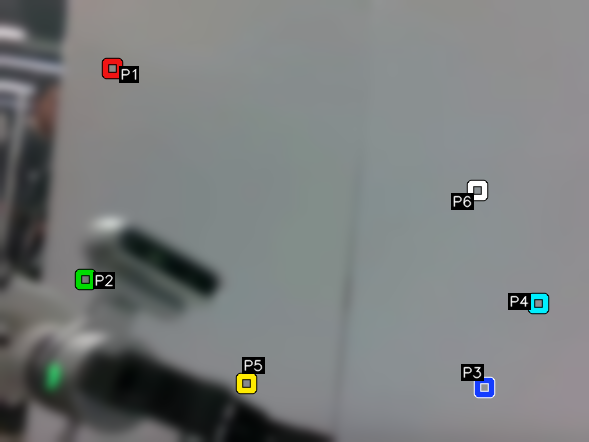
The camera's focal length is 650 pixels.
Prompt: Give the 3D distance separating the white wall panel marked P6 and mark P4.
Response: around 7.5 inches

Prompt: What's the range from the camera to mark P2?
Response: around 33.0 inches

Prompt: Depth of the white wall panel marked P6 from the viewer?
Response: around 37.8 inches

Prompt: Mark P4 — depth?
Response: around 38.3 inches

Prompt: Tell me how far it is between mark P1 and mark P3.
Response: around 26.9 inches

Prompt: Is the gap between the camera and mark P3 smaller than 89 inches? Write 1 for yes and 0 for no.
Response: 1

